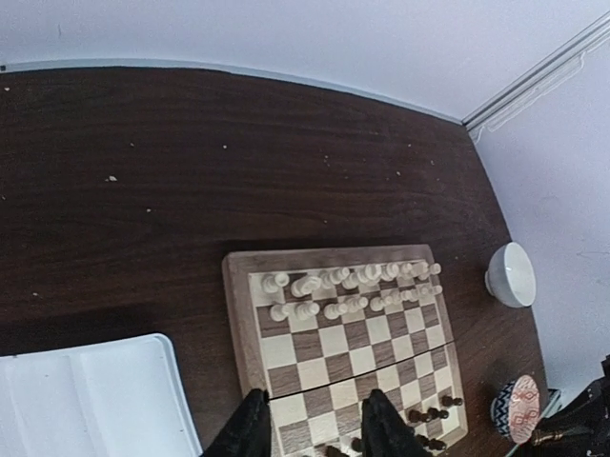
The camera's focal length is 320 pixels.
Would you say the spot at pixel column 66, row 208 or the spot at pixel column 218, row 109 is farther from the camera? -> The spot at pixel column 218, row 109.
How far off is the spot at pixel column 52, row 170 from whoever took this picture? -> 25.5 cm.
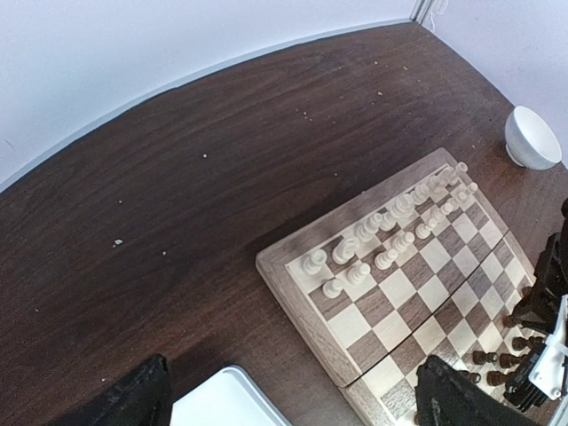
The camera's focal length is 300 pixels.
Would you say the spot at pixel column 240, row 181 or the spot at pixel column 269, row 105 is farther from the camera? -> The spot at pixel column 269, row 105.
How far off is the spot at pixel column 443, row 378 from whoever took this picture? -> 7.7 cm.
